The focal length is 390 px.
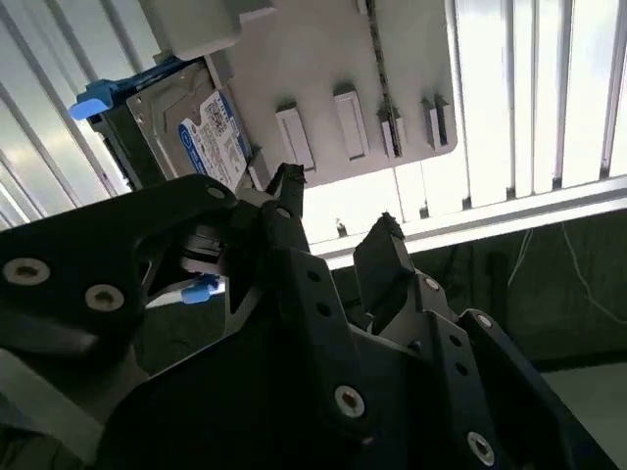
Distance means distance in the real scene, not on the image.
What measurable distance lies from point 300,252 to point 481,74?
0.280m

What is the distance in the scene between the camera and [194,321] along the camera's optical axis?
5.101 feet

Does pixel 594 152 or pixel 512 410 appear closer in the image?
pixel 512 410

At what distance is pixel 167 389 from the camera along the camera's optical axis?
60 millimetres

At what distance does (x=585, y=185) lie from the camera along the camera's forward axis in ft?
1.141

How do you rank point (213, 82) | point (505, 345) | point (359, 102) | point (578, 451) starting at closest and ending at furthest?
point (578, 451) → point (505, 345) → point (213, 82) → point (359, 102)

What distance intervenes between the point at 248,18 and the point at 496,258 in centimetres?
132.7

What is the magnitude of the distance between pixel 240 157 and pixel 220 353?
23.9cm

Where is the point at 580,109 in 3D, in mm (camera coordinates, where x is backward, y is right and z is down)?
(-313, 219, -101)

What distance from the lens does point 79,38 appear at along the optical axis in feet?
0.970

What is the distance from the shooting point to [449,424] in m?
0.068

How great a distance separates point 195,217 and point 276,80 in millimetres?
235

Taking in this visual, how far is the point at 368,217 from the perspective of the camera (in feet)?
1.229

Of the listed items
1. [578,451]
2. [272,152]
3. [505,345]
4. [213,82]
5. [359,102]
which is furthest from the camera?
[272,152]

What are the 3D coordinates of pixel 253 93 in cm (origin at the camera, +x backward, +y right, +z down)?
(-30.6, -4.6, -11.0)

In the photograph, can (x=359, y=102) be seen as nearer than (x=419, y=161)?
Yes

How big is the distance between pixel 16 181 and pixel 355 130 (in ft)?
1.050

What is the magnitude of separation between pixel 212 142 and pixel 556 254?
1467 millimetres

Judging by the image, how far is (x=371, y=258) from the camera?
0.143 m

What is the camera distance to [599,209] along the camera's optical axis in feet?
1.179

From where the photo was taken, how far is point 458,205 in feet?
1.197

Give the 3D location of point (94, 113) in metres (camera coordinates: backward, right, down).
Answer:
(-0.162, -0.092, -0.051)

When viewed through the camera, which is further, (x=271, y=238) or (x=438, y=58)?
(x=438, y=58)
